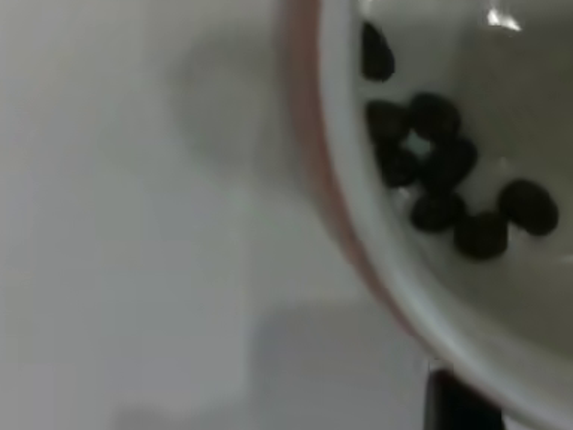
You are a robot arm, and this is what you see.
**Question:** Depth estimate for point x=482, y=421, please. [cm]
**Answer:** It's 10.8 centimetres away.

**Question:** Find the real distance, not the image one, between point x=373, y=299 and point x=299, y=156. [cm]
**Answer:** Close to 3.3 centimetres.

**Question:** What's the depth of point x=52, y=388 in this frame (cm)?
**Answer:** The camera is 19.4 centimetres from point x=52, y=388.

